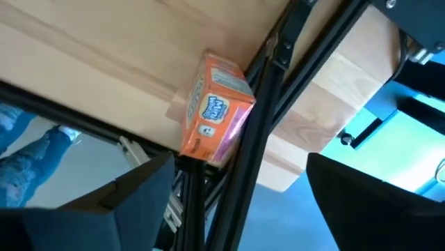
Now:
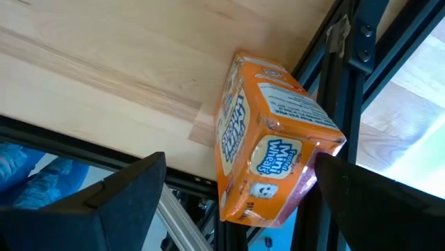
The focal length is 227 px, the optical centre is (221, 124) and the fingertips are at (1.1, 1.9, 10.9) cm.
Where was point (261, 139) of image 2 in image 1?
[205, 95]
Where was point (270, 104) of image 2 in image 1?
[213, 78]
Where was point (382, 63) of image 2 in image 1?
[305, 69]
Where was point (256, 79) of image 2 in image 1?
[211, 66]
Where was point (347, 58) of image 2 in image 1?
[273, 59]
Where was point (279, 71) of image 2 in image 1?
[231, 65]
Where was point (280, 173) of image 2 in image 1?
[216, 120]
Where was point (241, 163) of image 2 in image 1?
[195, 115]
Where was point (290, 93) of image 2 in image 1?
[230, 75]
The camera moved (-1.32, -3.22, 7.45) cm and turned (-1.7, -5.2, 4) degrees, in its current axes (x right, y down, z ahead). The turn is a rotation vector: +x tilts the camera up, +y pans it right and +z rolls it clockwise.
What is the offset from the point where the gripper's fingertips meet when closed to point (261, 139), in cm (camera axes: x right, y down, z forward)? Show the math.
In image 1: (205, 95)
Lens distortion: small
Corrected for the turn = (205, 95) rotated by (1.7, 5.2, -4) degrees = (223, 89)
Disparity in y = 89 - 139 = -50 px
Pixels from centre = 89 - 124 = -35 px
Depth = (focal length * move down - pixels from centre * move ahead) / disparity = (227 * (-3.22) - (-35) * 7.45) / (-50) = (-730.94 - (-260.75)) / (-50) = -470.19 / (-50) = 9.4 cm
Right of the camera = (x - centre x) * depth / focal length = (261 - 221) * 9.4 / 227 = 1.7 cm
Down from the camera = (y - centre y) * depth / focal length = (139 - 124) * 9.4 / 227 = 0.6 cm
From the fingertips = (right, down, depth) - fingertips = (1.7, 0.6, 9.4) - (1.1, 1.9, 10.9) = (0.6, -1.3, -1.5) cm
Between the fingers? maybe
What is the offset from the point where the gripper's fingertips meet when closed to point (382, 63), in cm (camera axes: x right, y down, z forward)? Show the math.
In image 1: (305, 69)
Lens distortion: small
Corrected for the turn = (305, 69) rotated by (1.7, 5.2, -4) degrees = (326, 53)
Disparity in x = 326 - 382 = -56 px
Pixels from centre = 326 - 221 = 105 px
Depth = (focal length * move right - pixels from centre * move ahead) / disparity = (227 * (-1.32) - 105 * 7.45) / (-56) = (-299.64 - 782.25) / (-56) = -1081.89 / (-56) = 19.3 cm
Right of the camera: about 13.9 cm
Down from the camera: about -5.2 cm
From the fingertips = (right, down, depth) - fingertips = (13.9, -5.2, 19.3) - (1.1, 1.9, 10.9) = (12.8, -7.1, 8.4) cm
Between the fingers? no
